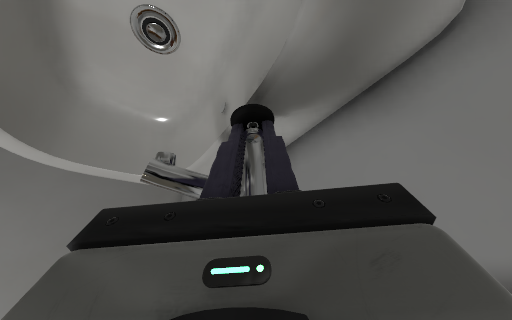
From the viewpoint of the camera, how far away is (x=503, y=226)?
122 mm

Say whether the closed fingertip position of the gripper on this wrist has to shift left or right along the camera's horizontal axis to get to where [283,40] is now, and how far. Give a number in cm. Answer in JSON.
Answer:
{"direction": "right", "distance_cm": 2.8}

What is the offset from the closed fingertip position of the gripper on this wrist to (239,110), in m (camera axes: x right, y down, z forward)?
(-0.014, -0.019, -0.018)

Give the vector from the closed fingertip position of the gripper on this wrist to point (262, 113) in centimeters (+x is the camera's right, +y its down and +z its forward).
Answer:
(0.9, -1.7, -1.6)

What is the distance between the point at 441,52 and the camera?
0.568 feet

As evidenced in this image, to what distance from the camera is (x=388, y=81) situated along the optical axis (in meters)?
0.206

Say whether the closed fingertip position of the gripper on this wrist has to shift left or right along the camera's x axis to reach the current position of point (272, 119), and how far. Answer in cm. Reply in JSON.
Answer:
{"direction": "right", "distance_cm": 2.0}

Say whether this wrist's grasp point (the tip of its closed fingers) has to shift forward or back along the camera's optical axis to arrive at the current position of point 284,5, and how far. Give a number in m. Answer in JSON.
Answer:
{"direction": "back", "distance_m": 0.030}

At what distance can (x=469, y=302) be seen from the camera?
41 millimetres

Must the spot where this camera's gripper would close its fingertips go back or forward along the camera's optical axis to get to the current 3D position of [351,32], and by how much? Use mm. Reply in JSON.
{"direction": "back", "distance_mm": 41}

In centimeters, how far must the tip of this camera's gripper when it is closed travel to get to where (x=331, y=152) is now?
10.9

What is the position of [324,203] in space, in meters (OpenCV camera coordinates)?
(0.026, 0.016, 0.072)

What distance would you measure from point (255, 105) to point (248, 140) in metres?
0.035

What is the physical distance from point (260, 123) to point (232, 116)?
0.030 metres

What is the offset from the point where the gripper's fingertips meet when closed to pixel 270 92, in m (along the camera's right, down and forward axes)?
(0.019, -0.047, 0.010)

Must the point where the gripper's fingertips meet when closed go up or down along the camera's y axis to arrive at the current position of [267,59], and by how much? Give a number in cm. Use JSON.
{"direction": "up", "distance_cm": 7.8}

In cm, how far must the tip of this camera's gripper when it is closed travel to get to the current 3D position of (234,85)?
10.7

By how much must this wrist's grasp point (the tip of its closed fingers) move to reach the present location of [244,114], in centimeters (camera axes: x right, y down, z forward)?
(-0.9, -1.6, -1.6)

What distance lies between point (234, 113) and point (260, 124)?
30mm

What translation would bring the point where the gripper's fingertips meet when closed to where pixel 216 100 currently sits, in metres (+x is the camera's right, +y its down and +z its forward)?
(-0.065, -0.072, 0.117)
